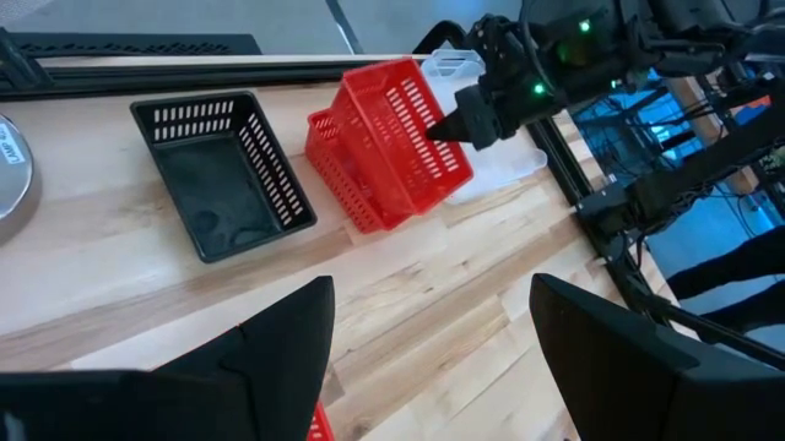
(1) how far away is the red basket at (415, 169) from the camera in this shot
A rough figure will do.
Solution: It's about 49 centimetres away.
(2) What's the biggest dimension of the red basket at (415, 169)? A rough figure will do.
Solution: Best guess, 17 centimetres.
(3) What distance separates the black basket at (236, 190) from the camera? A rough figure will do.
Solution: Roughly 41 centimetres from the viewpoint.
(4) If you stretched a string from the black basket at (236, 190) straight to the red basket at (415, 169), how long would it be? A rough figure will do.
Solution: 21 centimetres or so.
